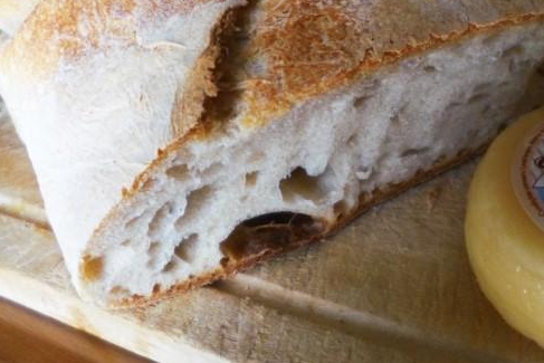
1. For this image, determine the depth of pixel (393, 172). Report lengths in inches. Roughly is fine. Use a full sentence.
The camera is separated from pixel (393, 172) by 15 inches.
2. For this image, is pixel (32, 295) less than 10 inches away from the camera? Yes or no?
No.
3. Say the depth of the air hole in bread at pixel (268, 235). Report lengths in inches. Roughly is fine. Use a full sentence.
The depth of the air hole in bread at pixel (268, 235) is 14 inches.
